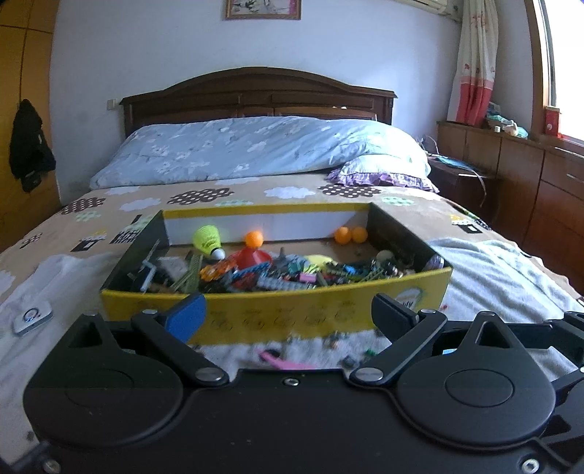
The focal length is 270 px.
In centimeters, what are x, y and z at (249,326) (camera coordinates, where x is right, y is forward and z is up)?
(-5.3, 33.3, -12.6)

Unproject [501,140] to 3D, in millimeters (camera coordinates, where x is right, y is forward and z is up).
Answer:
(1371, 1303, 581)

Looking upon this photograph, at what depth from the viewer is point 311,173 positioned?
4.481 ft

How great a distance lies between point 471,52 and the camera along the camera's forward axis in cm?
149.9

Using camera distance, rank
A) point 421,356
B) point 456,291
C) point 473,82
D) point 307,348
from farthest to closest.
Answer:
point 473,82
point 456,291
point 307,348
point 421,356

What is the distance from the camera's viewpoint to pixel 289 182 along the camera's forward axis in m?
1.188

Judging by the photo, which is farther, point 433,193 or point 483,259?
point 433,193

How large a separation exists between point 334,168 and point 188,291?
1.177 m

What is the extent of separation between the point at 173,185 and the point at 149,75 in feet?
3.958

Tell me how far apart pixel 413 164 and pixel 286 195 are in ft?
2.547

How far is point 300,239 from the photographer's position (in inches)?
25.66

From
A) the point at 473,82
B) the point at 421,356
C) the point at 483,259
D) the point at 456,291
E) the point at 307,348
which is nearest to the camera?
the point at 421,356

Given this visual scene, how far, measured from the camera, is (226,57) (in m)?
1.695

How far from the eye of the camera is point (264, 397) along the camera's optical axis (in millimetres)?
51

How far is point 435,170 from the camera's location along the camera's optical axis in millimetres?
1450

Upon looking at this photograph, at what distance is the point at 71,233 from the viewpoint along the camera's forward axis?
70.5cm

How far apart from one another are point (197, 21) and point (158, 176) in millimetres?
1355

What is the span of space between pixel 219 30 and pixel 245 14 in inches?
9.20

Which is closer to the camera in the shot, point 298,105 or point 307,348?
point 307,348

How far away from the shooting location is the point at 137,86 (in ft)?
5.528

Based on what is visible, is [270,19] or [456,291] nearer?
[456,291]

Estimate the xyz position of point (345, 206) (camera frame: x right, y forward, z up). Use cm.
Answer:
(12.9, 63.9, 5.6)

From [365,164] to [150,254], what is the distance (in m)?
1.033
